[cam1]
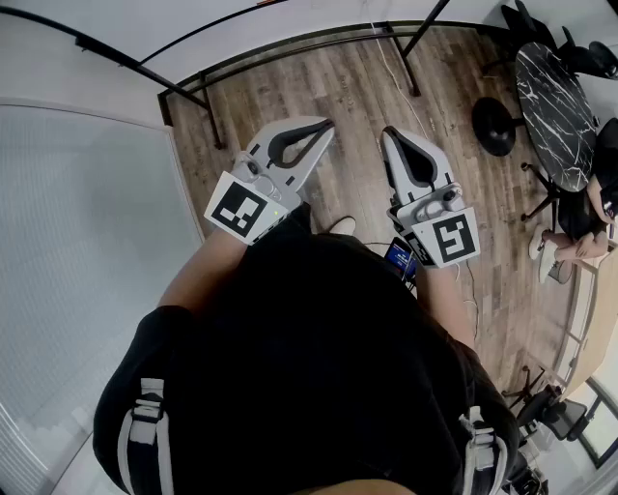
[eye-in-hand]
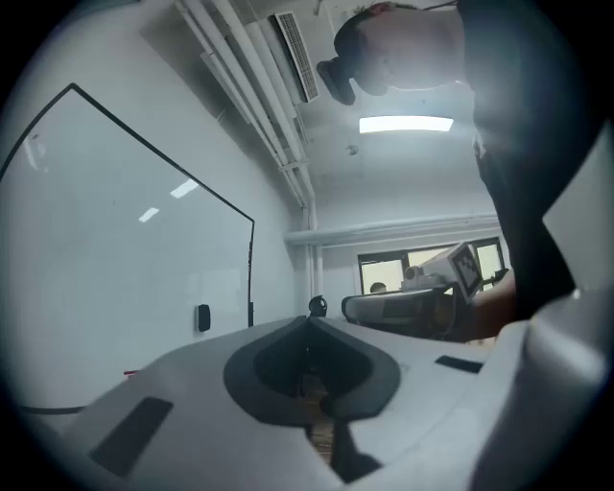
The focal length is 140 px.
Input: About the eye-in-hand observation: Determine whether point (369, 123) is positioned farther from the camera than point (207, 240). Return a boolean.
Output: True
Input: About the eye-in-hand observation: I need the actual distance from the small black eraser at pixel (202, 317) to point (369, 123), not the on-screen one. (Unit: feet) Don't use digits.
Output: Seven feet.
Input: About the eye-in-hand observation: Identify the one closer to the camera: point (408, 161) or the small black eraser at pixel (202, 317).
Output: The small black eraser at pixel (202, 317).
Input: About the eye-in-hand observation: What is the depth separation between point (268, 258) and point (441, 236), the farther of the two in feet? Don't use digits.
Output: Two feet.
